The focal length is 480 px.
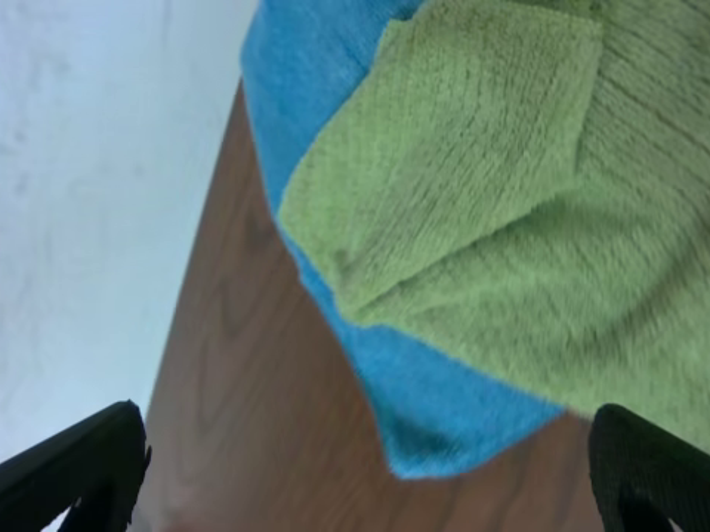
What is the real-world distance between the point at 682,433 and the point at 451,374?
9.9 centimetres

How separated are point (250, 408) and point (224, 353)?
56mm

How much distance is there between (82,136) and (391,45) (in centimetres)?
27.1

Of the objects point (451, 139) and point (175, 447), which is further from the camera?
point (175, 447)

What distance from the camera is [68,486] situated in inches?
2.82

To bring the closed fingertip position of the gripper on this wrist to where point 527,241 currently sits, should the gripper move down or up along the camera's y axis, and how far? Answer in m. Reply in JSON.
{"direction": "up", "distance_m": 0.044}

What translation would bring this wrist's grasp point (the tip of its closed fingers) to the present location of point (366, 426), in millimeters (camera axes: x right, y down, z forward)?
(6, 65, 204)

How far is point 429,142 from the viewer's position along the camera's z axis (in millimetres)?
211

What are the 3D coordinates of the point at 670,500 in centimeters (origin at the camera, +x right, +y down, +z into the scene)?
(4.5, 3.4, 6.8)

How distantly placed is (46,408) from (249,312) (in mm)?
324

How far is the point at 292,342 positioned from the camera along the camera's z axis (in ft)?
1.141

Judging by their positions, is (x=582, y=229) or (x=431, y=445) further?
(x=431, y=445)

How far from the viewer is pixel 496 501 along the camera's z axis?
233 mm

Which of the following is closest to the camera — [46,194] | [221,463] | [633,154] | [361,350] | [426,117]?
[633,154]

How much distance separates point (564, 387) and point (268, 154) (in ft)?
0.750

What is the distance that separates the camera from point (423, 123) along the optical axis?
0.210 m

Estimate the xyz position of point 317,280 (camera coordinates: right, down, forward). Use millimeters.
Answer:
(-24, 9, 307)

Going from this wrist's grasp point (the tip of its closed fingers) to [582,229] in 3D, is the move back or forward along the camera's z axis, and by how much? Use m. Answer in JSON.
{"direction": "forward", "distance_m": 0.085}

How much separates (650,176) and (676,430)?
0.092 meters

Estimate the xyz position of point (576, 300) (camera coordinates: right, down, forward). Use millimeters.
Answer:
(86, 14, 185)

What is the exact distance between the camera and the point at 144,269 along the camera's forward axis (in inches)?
18.52

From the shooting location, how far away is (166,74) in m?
0.360

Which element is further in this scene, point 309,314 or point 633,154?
point 309,314

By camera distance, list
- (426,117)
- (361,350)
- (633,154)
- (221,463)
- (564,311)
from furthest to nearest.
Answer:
(221,463)
(361,350)
(426,117)
(564,311)
(633,154)

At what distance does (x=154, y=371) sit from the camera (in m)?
0.566

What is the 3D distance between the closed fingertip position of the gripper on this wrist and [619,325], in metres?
0.127

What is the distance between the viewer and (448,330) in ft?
0.732
